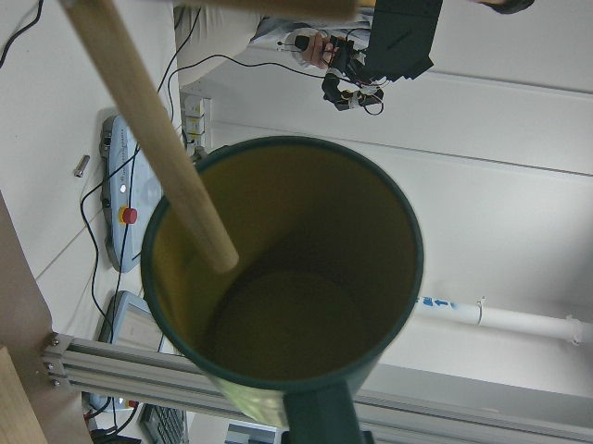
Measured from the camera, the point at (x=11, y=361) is 42.5 cm away.
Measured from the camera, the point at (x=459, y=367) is 241.8 cm away.
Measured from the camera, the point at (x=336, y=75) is 99.8 cm away.
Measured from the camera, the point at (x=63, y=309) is 69.0 cm away.
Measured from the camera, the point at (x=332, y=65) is 102.6 cm away.
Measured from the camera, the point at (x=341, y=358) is 17.4 cm away.
